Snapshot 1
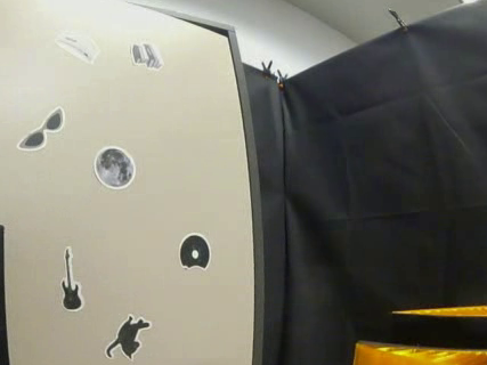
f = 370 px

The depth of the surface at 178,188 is 0.42 metres.
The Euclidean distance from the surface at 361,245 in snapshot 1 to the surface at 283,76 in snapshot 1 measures 0.92 metres.
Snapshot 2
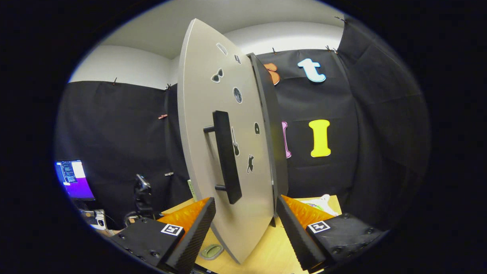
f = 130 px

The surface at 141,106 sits 1.15 metres from the camera.
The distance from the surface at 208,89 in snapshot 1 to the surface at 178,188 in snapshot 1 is 0.18 metres.
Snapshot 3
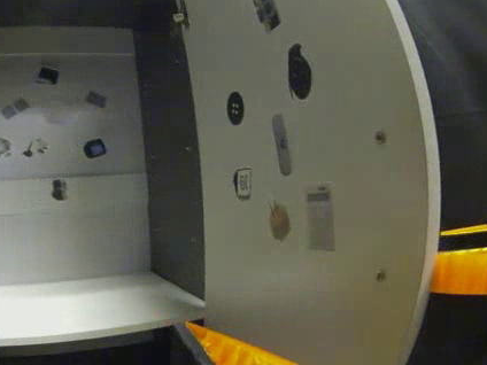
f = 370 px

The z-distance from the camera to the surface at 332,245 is 0.34 metres.
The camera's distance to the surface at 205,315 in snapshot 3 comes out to 0.53 metres.
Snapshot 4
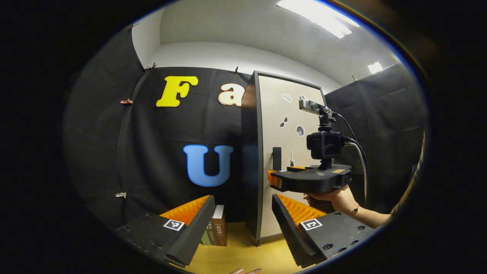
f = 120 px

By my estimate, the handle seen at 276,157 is 0.39 metres from the camera.
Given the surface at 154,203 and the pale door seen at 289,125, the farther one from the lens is the surface at 154,203.
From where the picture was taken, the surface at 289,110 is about 0.46 metres away.
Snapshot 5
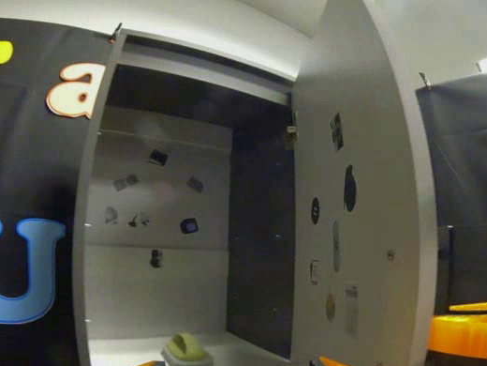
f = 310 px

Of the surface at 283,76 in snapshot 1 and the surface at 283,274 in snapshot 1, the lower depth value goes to the surface at 283,274 in snapshot 1.
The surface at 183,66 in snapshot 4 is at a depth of 0.80 metres.
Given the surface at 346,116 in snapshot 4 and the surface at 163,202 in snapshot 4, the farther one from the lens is the surface at 346,116 in snapshot 4.
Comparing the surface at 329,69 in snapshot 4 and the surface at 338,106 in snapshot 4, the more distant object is the surface at 329,69 in snapshot 4.
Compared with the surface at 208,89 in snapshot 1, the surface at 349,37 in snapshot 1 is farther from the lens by 2.39 metres.
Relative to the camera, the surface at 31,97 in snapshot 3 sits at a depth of 0.64 metres.
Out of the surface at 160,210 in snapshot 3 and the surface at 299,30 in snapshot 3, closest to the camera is the surface at 299,30 in snapshot 3.
